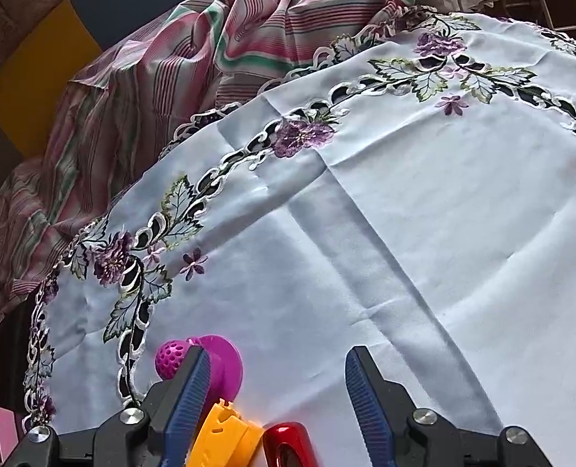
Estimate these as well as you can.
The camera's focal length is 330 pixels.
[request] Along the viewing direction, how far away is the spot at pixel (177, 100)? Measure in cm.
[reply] ~40.8 cm
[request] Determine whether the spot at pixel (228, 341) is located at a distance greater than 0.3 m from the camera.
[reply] No
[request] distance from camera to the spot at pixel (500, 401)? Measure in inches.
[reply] ~4.9 in
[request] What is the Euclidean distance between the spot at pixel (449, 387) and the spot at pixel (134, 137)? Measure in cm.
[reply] ~50.9 cm
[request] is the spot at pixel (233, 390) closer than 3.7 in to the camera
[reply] No
